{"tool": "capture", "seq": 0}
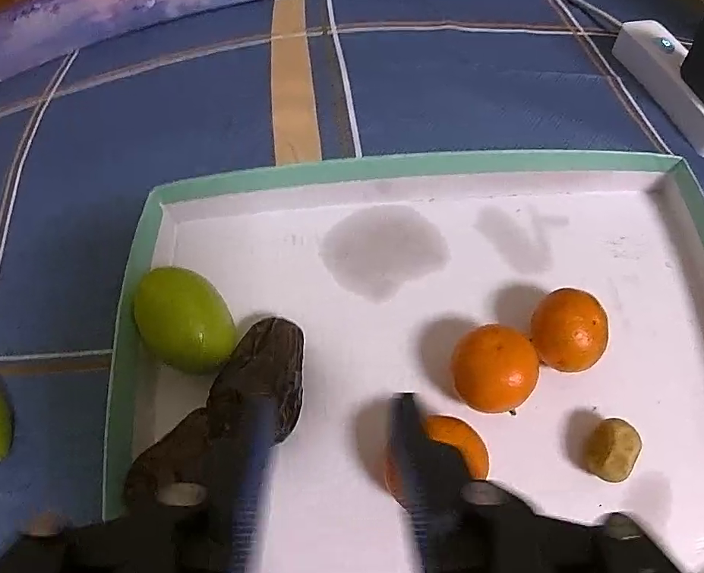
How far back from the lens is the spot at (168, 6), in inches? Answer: ~12.6 inches.
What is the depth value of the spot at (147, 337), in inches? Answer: ~7.0 inches.
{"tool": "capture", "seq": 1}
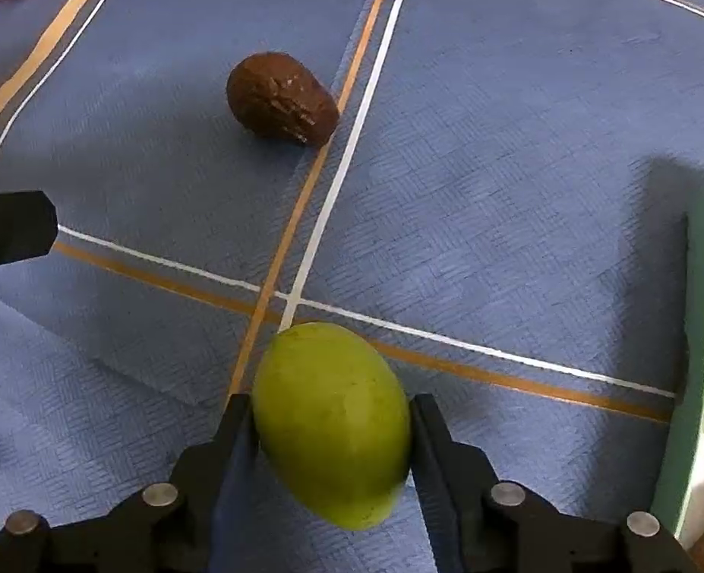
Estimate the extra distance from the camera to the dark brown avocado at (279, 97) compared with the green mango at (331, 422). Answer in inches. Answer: ~2.1 inches.
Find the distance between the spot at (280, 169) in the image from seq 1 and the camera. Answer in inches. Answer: ~6.5 inches.
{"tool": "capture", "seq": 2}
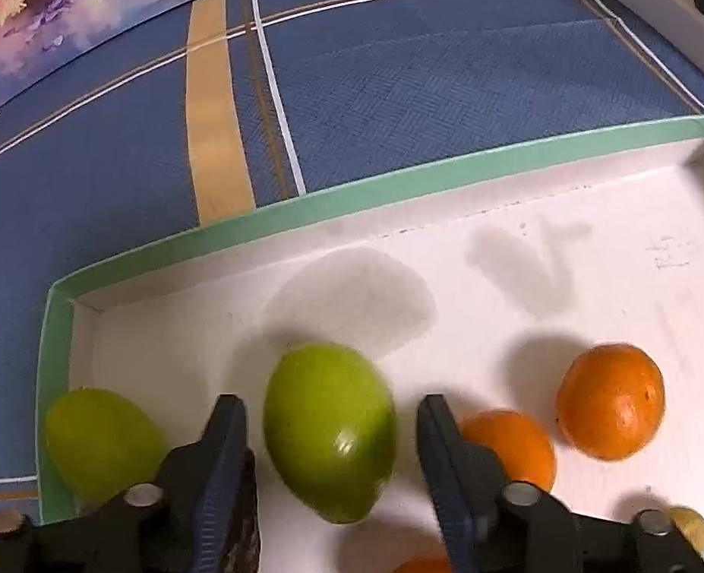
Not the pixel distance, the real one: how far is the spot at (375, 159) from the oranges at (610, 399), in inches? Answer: ~4.9 inches.
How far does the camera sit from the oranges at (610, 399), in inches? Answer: ~4.3 inches.
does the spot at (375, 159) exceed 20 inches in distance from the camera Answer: No.
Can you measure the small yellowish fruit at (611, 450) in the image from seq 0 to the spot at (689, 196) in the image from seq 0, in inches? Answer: ~5.8 inches.
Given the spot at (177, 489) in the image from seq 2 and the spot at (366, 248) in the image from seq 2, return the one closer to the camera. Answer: The spot at (177, 489) in the image from seq 2.
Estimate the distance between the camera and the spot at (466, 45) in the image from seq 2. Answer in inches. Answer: ~8.0 inches.
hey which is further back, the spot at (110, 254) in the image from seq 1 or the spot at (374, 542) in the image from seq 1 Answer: The spot at (110, 254) in the image from seq 1.
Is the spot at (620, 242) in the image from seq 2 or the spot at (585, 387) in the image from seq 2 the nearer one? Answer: The spot at (585, 387) in the image from seq 2.
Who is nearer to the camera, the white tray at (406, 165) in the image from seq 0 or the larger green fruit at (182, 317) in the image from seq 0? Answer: The larger green fruit.
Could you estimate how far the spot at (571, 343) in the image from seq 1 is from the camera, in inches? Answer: ~5.1 inches.
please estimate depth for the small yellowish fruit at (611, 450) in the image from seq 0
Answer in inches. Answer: ~6.0 inches.
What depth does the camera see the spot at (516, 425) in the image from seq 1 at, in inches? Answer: ~4.9 inches.
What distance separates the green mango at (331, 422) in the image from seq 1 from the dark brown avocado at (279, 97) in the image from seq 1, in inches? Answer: ~4.3 inches.
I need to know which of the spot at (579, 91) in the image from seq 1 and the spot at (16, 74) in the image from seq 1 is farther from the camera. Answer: The spot at (16, 74) in the image from seq 1.
